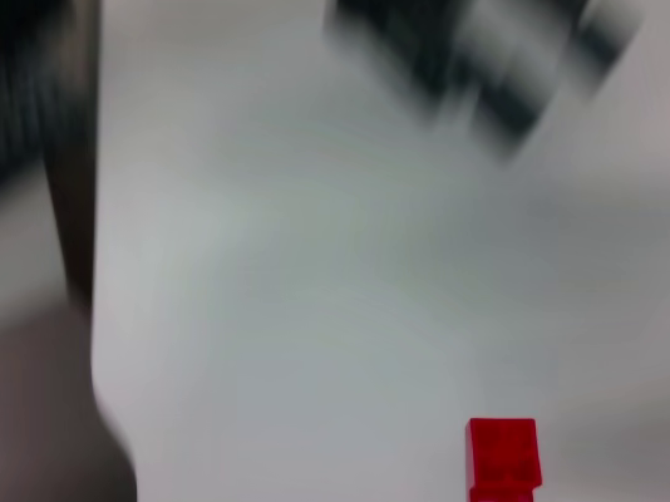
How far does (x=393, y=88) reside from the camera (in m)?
0.44

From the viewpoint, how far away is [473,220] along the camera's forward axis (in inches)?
15.29

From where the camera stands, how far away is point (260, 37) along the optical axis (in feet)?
1.59

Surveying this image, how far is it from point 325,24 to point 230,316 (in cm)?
21.1

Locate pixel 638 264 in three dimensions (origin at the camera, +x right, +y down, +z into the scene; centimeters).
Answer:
(14.1, 0.6, 35.8)

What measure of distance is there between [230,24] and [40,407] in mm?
346

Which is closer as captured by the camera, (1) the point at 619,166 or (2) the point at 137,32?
(1) the point at 619,166

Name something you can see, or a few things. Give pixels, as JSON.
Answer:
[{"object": "block", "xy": [503, 486]}]

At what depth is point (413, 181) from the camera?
1.339ft

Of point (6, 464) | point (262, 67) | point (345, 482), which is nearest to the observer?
point (345, 482)

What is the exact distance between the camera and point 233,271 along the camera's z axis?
40.2 cm

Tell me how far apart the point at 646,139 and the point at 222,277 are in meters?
0.23

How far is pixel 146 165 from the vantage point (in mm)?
452

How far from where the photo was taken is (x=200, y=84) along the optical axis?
0.47m

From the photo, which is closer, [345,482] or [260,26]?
[345,482]

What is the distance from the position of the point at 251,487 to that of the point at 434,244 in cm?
14.8

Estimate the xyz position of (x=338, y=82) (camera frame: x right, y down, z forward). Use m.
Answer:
(0.002, -0.100, 0.452)

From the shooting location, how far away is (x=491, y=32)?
0.46 m
